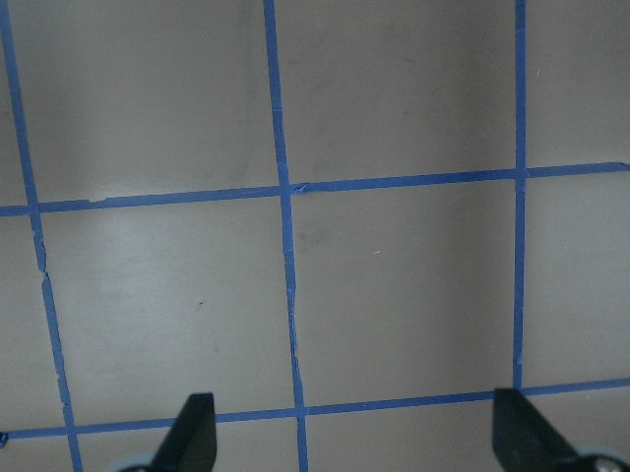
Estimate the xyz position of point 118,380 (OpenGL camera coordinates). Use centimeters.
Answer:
(-20.6, -14.9, -47.5)

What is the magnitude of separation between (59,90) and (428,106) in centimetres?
34.8

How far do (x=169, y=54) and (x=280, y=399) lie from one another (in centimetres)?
36.3

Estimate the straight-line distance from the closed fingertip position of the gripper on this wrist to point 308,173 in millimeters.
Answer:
313

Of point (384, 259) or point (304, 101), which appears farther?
point (384, 259)

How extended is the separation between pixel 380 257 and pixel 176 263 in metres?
0.205

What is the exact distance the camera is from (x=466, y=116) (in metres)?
0.445

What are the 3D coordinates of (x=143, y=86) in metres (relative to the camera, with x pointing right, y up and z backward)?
(-0.162, 0.142, -0.427)

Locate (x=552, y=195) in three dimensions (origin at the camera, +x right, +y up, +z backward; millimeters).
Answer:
(240, 43, -463)

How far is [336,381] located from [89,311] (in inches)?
10.39

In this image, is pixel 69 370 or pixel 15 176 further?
pixel 69 370

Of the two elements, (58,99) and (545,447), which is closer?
(545,447)

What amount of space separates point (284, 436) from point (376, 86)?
37.7 cm

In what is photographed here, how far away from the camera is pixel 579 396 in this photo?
19.83 inches

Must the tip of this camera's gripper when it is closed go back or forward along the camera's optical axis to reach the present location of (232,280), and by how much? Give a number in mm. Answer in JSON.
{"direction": "forward", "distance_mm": 303}

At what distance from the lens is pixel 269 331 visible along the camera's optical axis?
474 mm

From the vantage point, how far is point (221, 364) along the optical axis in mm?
478

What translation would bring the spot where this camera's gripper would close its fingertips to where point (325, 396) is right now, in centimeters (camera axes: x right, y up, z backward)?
(-0.2, -11.3, -32.9)

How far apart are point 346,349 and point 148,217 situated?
24.3 cm

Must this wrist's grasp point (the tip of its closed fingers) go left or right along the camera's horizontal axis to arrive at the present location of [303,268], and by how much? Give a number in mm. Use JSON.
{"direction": "left", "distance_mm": 25}

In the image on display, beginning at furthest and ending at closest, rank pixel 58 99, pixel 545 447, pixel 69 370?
pixel 69 370, pixel 58 99, pixel 545 447

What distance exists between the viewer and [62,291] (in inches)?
17.94

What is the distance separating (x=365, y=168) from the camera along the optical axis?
0.450 metres

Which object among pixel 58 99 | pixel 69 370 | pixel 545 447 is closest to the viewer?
pixel 545 447

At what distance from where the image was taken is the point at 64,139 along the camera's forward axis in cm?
43.1

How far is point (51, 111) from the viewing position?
1.398 ft

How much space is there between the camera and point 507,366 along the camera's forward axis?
494mm
